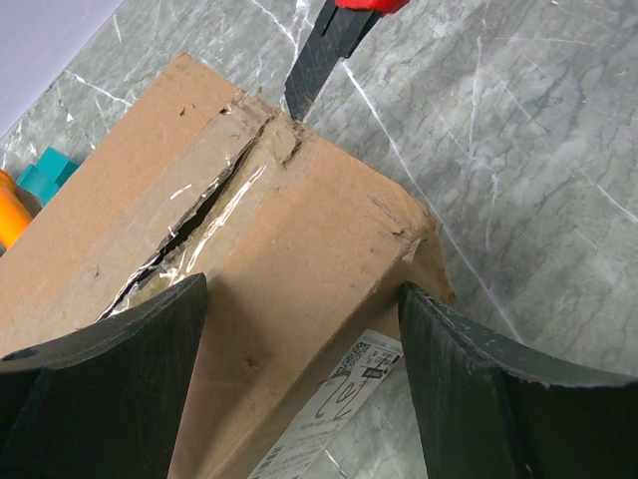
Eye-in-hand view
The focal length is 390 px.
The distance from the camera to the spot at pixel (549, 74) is 9.1 in.
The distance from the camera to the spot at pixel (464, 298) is 8.1 in.
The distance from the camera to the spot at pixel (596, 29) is 9.0 in.
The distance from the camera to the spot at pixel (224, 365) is 5.3 in.
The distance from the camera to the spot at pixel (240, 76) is 13.6 in.
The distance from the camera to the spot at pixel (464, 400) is 3.2 in.
